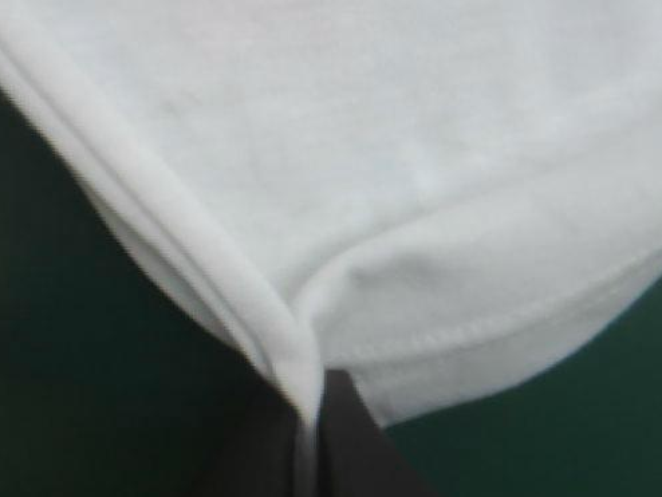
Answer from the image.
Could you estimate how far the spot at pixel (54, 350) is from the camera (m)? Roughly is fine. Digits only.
0.11
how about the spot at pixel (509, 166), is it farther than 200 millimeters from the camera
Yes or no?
No.
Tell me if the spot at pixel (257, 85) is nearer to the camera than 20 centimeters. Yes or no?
Yes.
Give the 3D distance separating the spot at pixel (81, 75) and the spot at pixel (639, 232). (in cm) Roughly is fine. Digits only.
10
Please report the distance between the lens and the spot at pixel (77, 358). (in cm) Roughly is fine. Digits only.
11
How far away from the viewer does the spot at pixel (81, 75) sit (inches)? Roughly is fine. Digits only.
4
